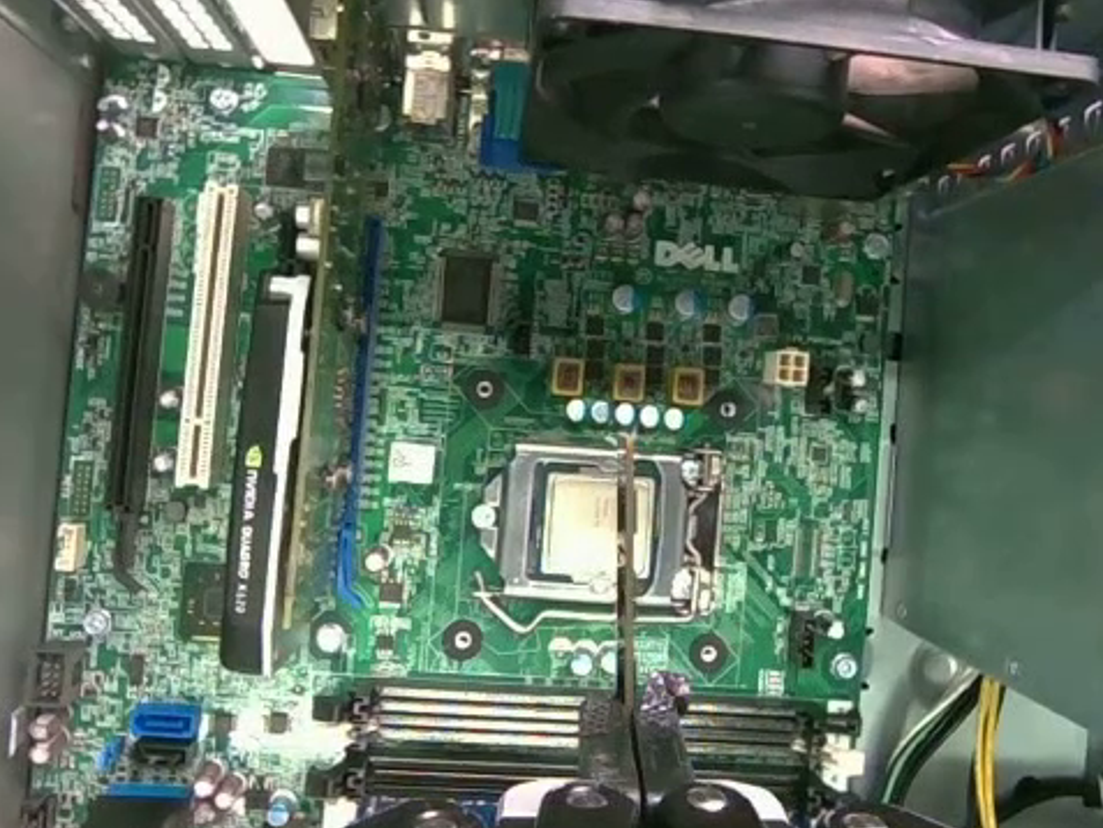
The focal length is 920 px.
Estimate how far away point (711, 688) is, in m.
0.283
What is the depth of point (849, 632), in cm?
28.8
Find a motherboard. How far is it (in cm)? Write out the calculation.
Location: (380, 361)
Endpoints: (64, 469), (870, 579)
Apparent size = sqrt((870 - 64)^2 + (579 - 469)^2) = 813 px
Real size: about 24.6 cm
Depth = focal length * real size / apparent size = 920 * 24.6 / 813 = 27.8 cm
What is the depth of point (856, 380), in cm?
28.6
